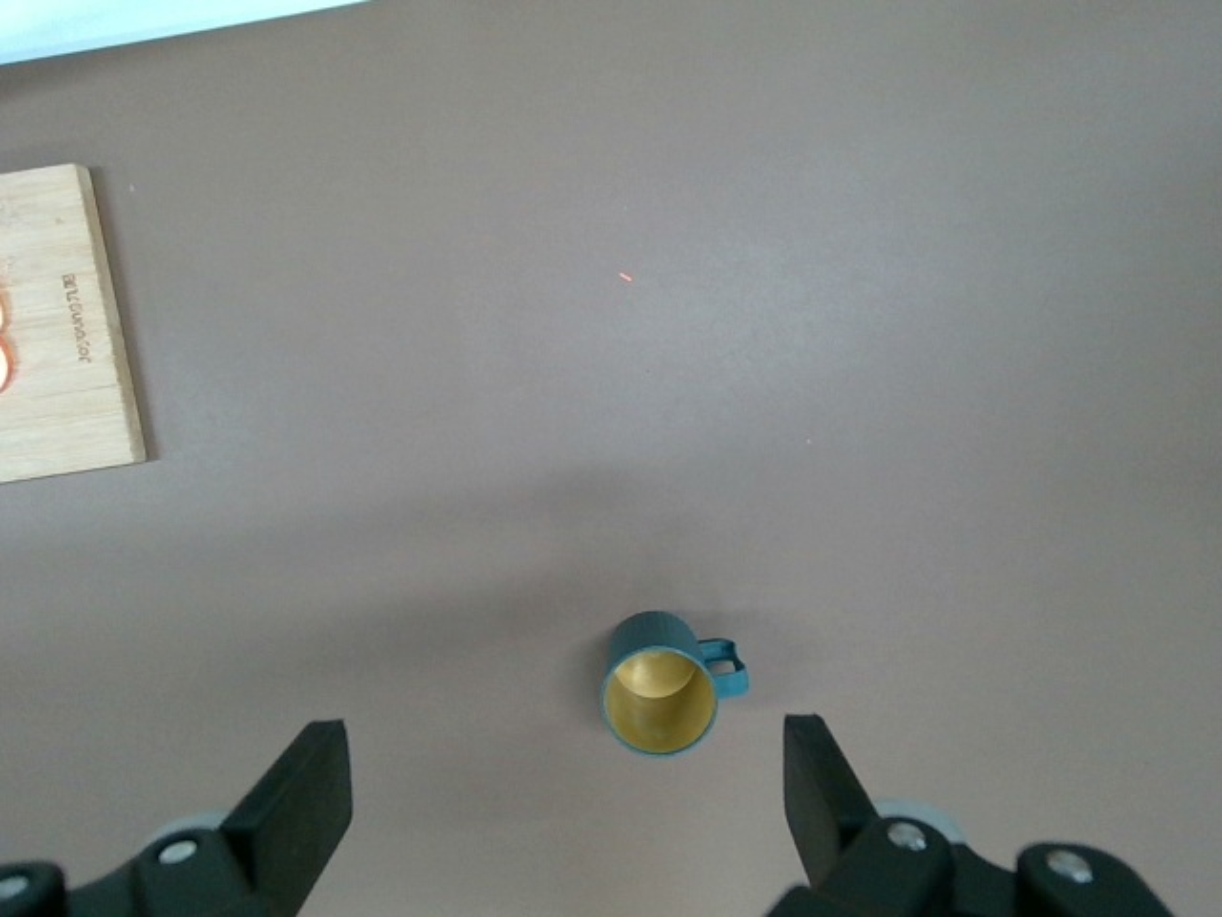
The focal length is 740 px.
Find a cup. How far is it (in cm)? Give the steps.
Pixel: (663, 688)
Endpoints: (613, 631), (711, 725)
Size in the image = √((711 − 613)² + (725 − 631)²) = 136 px
Real size ≈ 10.5 cm
Distance = focal length × real size ÷ size in the image = 740 × 10.5 ÷ 136 = 57.1 cm
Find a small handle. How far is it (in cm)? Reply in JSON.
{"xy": [722, 648], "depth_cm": 58.6}
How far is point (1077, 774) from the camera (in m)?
0.607
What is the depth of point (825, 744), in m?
0.132
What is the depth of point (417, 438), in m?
0.596
